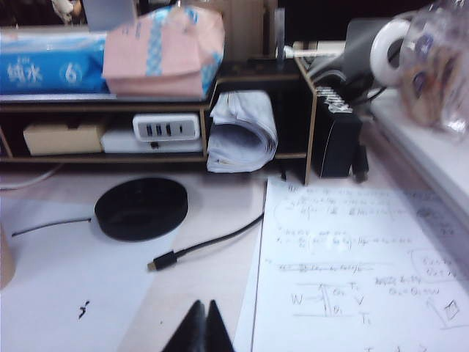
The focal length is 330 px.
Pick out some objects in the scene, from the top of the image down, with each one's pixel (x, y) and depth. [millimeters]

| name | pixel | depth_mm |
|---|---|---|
| pink tissue pack | [168, 51] | 355 |
| blue wet wipes pack | [67, 63] | 370 |
| clear plastic bag | [434, 63] | 393 |
| wooden desk shelf | [292, 97] | 513 |
| white power strip | [179, 126] | 390 |
| cardboard box | [56, 138] | 410 |
| black round disc | [142, 209] | 390 |
| black USB cable | [160, 262] | 304 |
| white paper with handwriting | [348, 270] | 301 |

